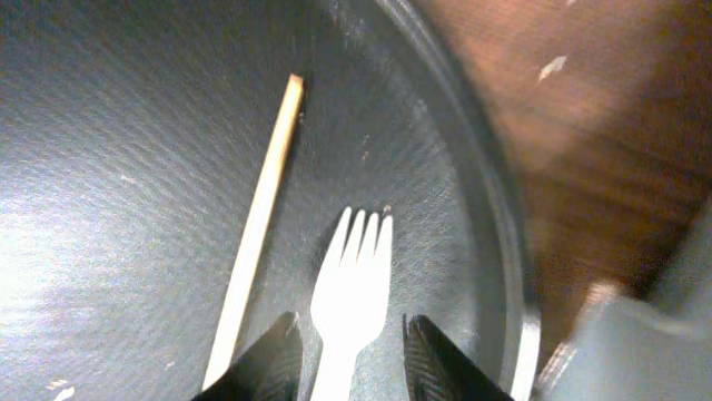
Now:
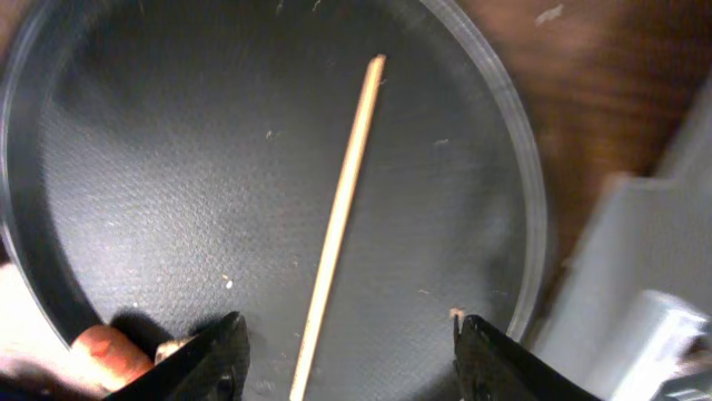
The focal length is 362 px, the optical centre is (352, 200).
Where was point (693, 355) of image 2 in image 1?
out of view
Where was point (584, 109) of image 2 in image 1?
[579, 196]
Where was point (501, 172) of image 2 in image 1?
[464, 266]
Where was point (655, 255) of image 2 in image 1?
out of view
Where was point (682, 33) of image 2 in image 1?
[706, 117]
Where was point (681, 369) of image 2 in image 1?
out of view
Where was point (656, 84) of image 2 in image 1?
[668, 176]
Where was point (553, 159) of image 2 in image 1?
[532, 256]
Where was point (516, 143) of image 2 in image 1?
[489, 230]
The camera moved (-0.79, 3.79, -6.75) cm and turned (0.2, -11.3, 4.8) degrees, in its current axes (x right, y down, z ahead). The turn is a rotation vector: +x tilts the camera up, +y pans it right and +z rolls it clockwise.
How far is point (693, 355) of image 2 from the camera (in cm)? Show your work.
Match in image 1: out of view, so can't triangulate
Estimated depth ≈ 20.2 cm
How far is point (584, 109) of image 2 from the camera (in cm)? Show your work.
Match in image 1: (579, 196)
Lens distortion: small
With the camera's turn undone = (579, 196) rotated by (-0.2, 11.3, -4.8) degrees = (693, 171)
Disparity in x = 693 - 584 = 109 px
Pixels from centre = 693 - 352 = 341 px
Depth = (focal length × move right - pixels from centre × move ahead) / disparity = (362 × (-0.79) - 341 × (-6.75)) / 109 = (-285.98 - (-2301.75)) / 109 = 2015.77 / 109 = 18.5 cm
